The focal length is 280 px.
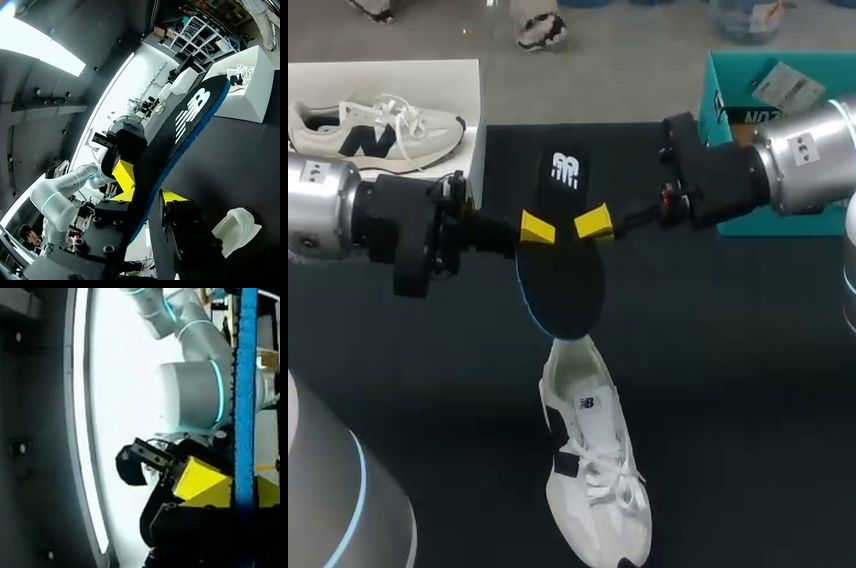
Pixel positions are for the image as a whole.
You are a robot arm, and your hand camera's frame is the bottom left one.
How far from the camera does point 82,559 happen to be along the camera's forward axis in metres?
3.549

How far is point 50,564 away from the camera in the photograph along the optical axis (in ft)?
11.184

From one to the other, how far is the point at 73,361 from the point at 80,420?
2.244 feet

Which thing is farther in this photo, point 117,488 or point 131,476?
point 117,488

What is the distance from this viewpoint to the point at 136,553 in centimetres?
382.3

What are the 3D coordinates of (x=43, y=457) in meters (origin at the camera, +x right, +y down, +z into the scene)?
(-1.250, 0.401, 3.333)

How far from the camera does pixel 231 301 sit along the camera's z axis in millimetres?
2372

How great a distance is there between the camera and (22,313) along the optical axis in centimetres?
262.9

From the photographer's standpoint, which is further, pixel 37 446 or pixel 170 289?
pixel 37 446

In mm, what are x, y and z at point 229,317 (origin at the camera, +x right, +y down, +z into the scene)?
(881, -1126, 2505)

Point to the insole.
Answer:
(245, 382)

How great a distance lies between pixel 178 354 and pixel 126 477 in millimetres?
1626

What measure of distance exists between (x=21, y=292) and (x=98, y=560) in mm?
3366

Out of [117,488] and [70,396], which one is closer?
[70,396]

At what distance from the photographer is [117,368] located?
3.370 metres

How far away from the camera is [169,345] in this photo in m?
3.167

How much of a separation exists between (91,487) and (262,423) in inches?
89.48

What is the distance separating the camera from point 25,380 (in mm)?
3206
